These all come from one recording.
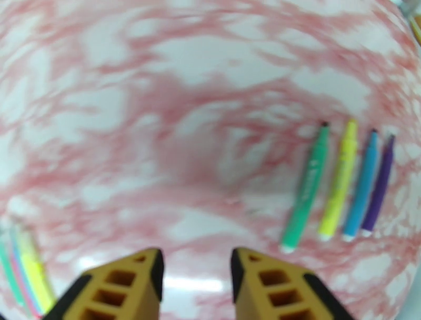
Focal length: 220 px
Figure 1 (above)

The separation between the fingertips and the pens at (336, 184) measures 15 centimetres.
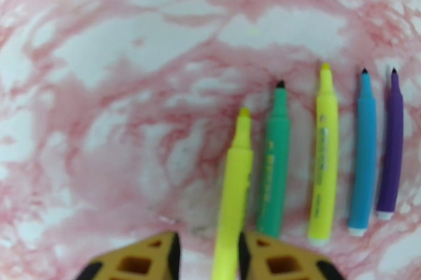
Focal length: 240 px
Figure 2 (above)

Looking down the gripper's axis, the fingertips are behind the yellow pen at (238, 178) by 5 centimetres.
